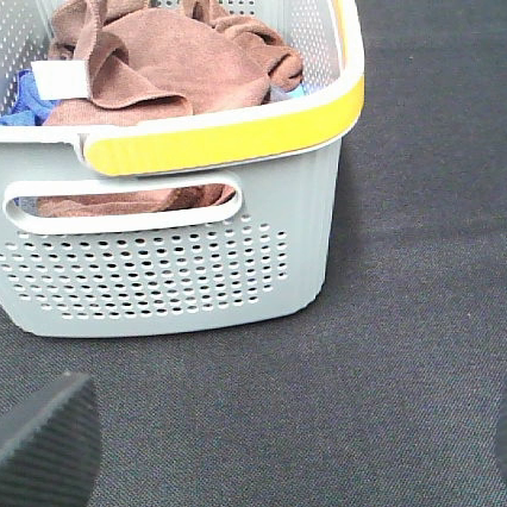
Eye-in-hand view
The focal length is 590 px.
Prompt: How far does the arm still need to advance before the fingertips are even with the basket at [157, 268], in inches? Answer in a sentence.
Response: The remaining forward travel before the fingers are even with the basket at [157, 268] is 9.0 in.

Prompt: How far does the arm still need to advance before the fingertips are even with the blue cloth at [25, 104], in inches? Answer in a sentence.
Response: The remaining forward travel before the fingers are even with the blue cloth at [25, 104] is 15.2 in.

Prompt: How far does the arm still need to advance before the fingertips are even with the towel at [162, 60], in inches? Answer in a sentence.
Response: The remaining forward travel before the fingers are even with the towel at [162, 60] is 16.9 in.

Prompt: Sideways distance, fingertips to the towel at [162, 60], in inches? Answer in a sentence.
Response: For the fingers to line up with the towel at [162, 60], the hand should shift 4.3 in to the left.

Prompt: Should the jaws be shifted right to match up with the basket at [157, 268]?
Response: no

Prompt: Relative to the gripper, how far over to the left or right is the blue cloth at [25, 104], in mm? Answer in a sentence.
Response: The left/right displacement of the blue cloth at [25, 104] relative to the tool tip is 211 mm to the left.

